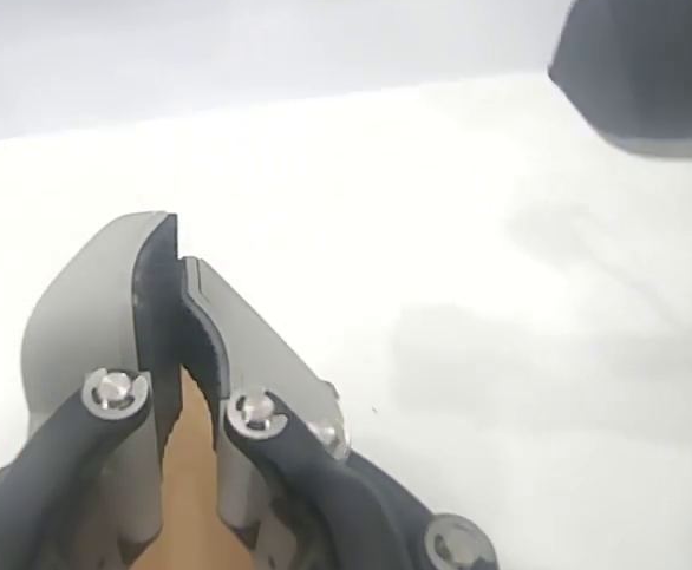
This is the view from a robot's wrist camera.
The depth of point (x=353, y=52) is 178.7 centimeters.
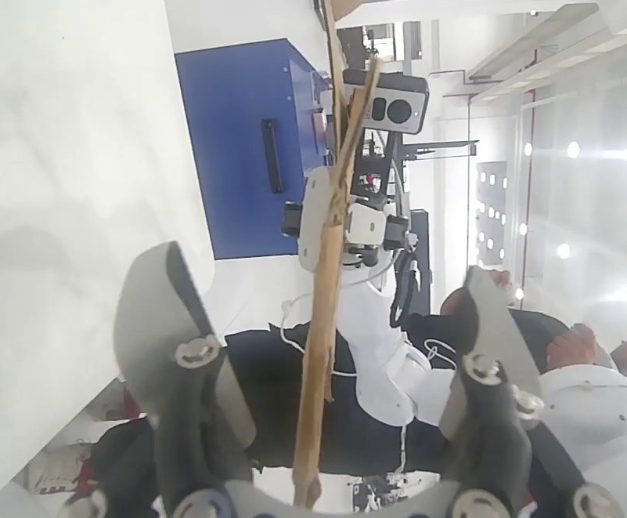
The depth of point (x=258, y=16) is 335.3 centimeters.
